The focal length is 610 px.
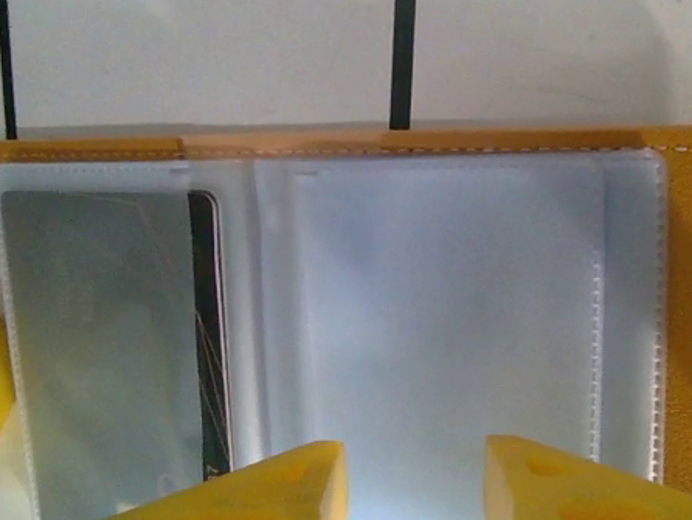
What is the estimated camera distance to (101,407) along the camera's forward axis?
0.142 meters

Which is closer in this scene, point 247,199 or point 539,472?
point 539,472

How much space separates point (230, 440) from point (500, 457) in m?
0.066

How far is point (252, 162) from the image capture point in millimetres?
116

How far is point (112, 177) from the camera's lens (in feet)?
0.421

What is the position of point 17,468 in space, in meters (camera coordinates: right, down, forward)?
(-0.089, 0.057, 0.176)

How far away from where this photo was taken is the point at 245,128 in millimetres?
123

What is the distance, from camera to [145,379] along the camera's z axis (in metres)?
0.135

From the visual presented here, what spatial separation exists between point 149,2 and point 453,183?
7.6 cm

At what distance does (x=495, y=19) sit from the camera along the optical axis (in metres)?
0.098

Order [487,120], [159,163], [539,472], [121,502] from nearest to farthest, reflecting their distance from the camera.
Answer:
1. [539,472]
2. [487,120]
3. [159,163]
4. [121,502]

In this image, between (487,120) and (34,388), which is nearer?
(487,120)

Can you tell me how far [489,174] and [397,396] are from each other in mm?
43

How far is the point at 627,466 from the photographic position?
9.4cm

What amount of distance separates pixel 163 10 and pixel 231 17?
0.017 m

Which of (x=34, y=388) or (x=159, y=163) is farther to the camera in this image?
(x=34, y=388)

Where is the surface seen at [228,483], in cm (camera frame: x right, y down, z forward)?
(-1.4, 2.8, 7.8)

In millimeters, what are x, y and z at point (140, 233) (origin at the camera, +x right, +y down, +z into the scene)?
(-41, -5, 128)

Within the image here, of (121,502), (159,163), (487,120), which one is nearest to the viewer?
(487,120)

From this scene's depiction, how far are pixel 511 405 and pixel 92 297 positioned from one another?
3.57 inches

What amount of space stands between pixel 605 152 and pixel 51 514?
151 millimetres

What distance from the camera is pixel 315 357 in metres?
0.116

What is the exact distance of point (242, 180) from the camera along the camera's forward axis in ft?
0.384
